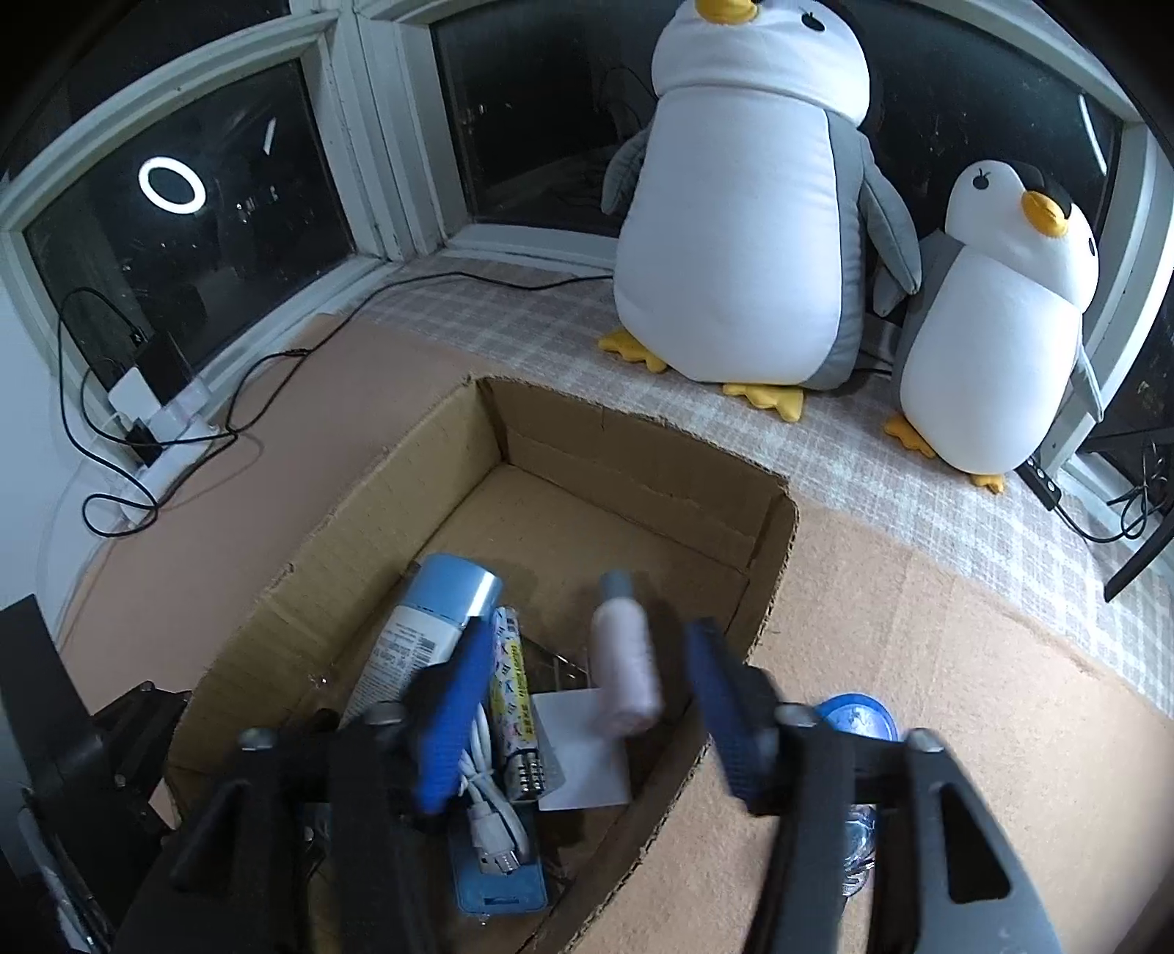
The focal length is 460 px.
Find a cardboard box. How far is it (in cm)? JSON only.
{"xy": [646, 470], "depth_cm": 20.4}
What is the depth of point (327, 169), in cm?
36.0
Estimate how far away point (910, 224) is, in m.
0.172
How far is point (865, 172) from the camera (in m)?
0.161
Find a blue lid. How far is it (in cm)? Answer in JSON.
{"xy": [859, 716], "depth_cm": 15.3}
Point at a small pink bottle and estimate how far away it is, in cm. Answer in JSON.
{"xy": [624, 672], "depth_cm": 16.1}
